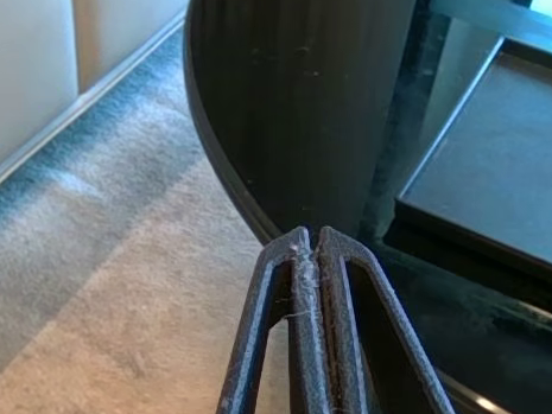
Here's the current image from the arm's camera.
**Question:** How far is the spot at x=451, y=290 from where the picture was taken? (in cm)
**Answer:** 47.7 cm from the camera.

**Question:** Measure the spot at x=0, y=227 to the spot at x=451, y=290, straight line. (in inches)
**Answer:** Estimated: 33.1 in.

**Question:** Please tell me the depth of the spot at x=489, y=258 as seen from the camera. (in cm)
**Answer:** The spot at x=489, y=258 sits about 50.2 cm away.

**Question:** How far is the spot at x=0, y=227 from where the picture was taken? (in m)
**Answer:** I'd estimate 1.140 m.

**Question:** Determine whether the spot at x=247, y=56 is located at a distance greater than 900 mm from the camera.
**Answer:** No.

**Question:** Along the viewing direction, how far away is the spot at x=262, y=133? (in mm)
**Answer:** That's 580 mm.

